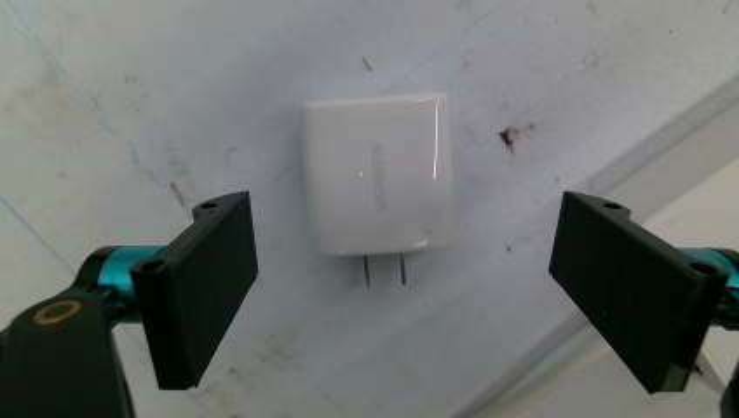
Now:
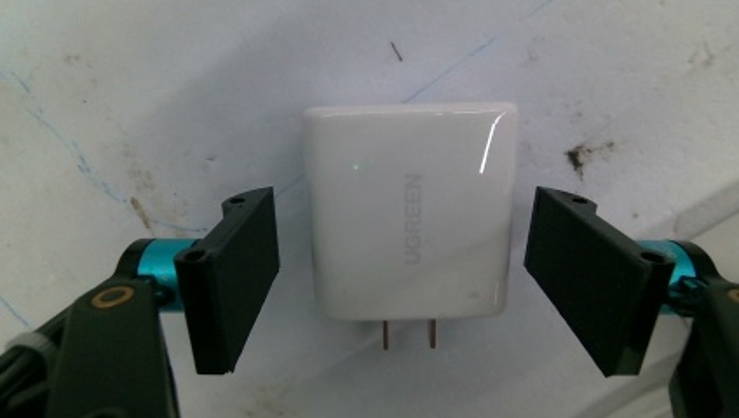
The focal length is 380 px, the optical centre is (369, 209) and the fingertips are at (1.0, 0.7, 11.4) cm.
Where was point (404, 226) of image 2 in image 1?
[372, 182]
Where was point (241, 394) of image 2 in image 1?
[256, 342]
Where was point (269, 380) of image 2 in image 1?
[278, 327]
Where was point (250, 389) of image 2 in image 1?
[263, 337]
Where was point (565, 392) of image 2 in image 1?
[518, 329]
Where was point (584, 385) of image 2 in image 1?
[531, 324]
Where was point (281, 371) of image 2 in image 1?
[287, 320]
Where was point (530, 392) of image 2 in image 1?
[489, 330]
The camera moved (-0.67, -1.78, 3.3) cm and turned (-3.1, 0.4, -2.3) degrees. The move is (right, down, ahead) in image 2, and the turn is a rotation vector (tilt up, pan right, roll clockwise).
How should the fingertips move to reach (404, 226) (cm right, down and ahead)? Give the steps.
In image 1: (372, 182)
Lens distortion: small
Corrected for the turn = (372, 182) rotated by (3.1, -0.4, 2.3) degrees = (371, 161)
Disparity in y = 161 - 226 = -65 px
Pixels from centre = 161 - 209 = -48 px
Depth = (focal length · move down - pixels from centre · move ahead) / disparity = (380 · (-1.78) - (-48) · 3.3) / (-65) = (-676.4 - (-158.4)) / (-65) = -518 / (-65) = 8.0 cm
Right of the camera = (x - centre x) · depth / focal length = (404 - 369) · 8.0 / 380 = 0.7 cm
Down from the camera = (y - centre y) · depth / focal length = (226 - 209) · 8.0 / 380 = 0.4 cm
Offset = (right, down, depth) - fingertips = (0.7, 0.4, 8.0) - (1.0, 0.7, 11.4) = (-0.3, -0.3, -3.4) cm
Between the fingers? maybe
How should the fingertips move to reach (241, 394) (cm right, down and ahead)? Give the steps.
In image 1: (256, 342)
Lens distortion: small
Corrected for the turn = (256, 342) rotated by (3.1, -0.4, 2.3) degrees = (250, 315)
Disparity in y = 315 - 394 = -79 px
Pixels from centre = 315 - 209 = 106 px
Depth = (focal length · move down - pixels from centre · move ahead) / disparity = (380 · (-1.78) - 106 · 3.3) / (-79) = (-676.4 - 349.8) / (-79) = -1026.2 / (-79) = 13.0 cm
Right of the camera = (x - centre x) · depth / focal length = (241 - 369) · 13.0 / 380 = -4.4 cm
Down from the camera = (y - centre y) · depth / focal length = (394 - 209) · 13.0 / 380 = 6.3 cm
Offset = (right, down, depth) - fingertips = (-4.4, 6.3, 13.0) - (1.0, 0.7, 11.4) = (-5.4, 5.6, 1.6) cm
Between the fingers? no
